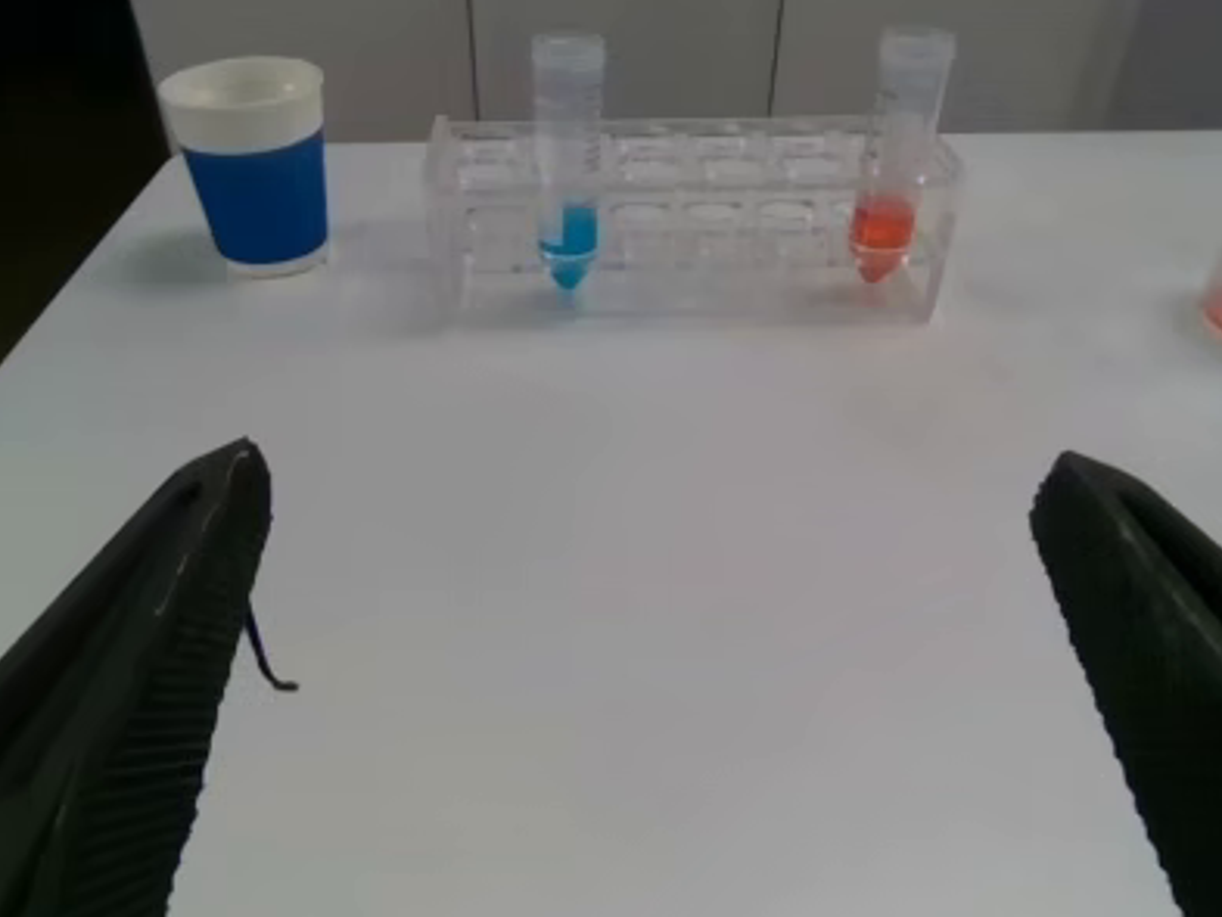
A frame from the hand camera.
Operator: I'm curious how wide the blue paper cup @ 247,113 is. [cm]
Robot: 6.2
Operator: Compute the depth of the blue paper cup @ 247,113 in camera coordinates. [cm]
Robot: 46.2
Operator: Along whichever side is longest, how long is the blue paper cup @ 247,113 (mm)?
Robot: 106
